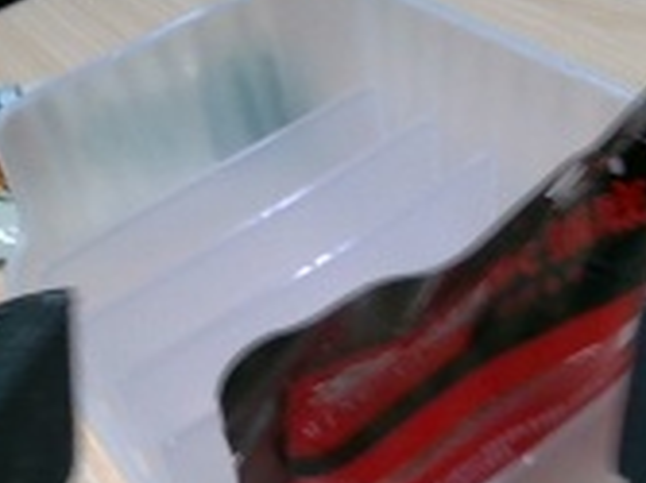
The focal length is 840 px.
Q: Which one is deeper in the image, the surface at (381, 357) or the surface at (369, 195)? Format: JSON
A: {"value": "surface at (369, 195)"}
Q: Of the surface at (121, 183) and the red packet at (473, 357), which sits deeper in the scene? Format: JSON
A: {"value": "surface at (121, 183)"}
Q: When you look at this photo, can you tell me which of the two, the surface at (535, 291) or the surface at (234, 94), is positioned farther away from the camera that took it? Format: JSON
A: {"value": "surface at (234, 94)"}
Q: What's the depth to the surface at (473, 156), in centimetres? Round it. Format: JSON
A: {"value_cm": 26}
